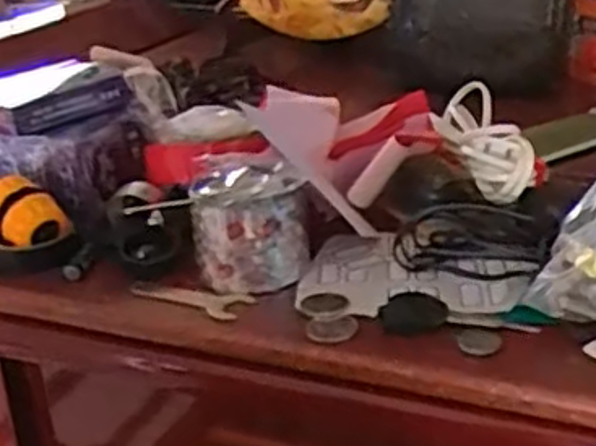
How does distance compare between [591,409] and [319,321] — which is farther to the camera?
[319,321]

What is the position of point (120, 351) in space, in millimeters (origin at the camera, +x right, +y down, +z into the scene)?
(-91, 67, 499)

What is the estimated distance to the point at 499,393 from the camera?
0.393 metres

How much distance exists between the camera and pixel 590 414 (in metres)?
0.384

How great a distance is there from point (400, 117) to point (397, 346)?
17.9 centimetres

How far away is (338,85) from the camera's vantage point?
804 millimetres

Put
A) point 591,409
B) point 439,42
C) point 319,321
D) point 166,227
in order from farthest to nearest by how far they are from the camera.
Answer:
point 439,42 → point 166,227 → point 319,321 → point 591,409

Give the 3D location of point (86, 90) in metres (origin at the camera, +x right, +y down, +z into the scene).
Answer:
(-0.129, -0.083, 0.583)

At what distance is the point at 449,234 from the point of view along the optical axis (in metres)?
0.480

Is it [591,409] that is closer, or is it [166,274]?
[591,409]

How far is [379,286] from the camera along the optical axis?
1.587ft

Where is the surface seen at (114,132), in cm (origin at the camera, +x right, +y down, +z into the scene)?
(-11.5, -5.8, 59.9)

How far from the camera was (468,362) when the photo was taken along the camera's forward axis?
0.417m

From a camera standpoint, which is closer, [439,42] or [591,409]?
[591,409]

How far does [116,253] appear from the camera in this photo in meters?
0.510

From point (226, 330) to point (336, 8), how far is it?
18.53 inches

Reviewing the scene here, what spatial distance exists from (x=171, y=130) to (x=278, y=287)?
0.135 metres

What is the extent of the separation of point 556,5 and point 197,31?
15.67 inches

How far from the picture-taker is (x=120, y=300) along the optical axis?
1.640ft

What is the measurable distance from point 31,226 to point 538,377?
28.9 centimetres

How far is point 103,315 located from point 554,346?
0.759ft

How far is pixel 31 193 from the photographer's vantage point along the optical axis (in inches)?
20.71

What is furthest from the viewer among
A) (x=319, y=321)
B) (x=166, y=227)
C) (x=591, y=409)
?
(x=166, y=227)
